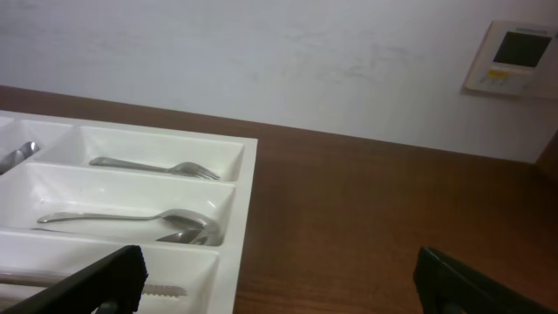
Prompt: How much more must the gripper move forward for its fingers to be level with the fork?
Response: 29.9 cm.

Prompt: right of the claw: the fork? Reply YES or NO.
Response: NO.

